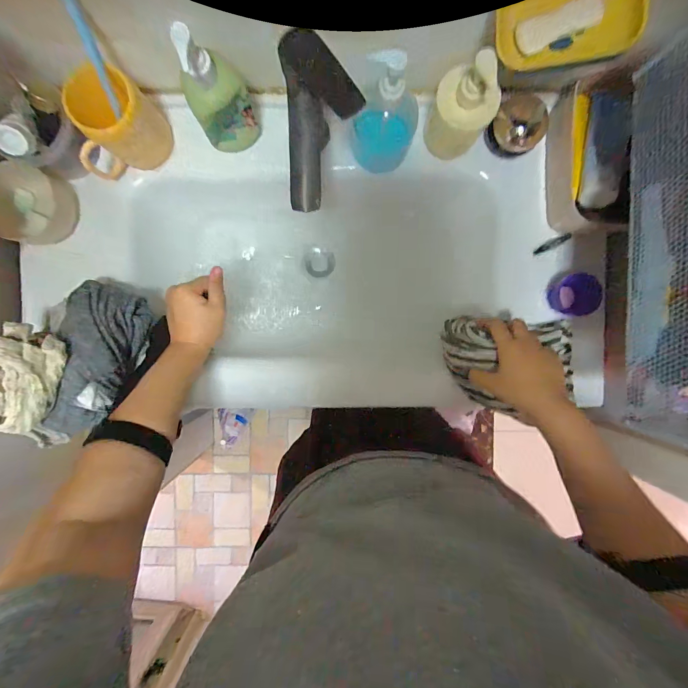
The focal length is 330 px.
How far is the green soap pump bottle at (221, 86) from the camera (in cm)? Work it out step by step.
Edges: (178, 21), (243, 151)
True span ≈ 17.5 cm
Span in the image = √((243 - 178)² + (151 - 21)²) = 145 px
Depth = focal length · true span / span in the image = 330 · 17.5 / 145 = 39.8 cm
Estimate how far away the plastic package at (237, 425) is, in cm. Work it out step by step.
Edges: (227, 409), (227, 447)
True span ≈ 14.3 cm
Span in the image = 447 - 409 = 38 px
Depth = focal length · true span / span in the image = 330 · 14.3 / 38 = 124.2 cm
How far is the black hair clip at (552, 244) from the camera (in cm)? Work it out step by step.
Edges: (532, 252), (572, 235)
True span ≈ 6.4 cm
Span in the image = √((572 - 532)² + (252 - 235)²) = 43 px
Depth = focal length · true span / span in the image = 330 · 6.4 / 43 = 49.1 cm
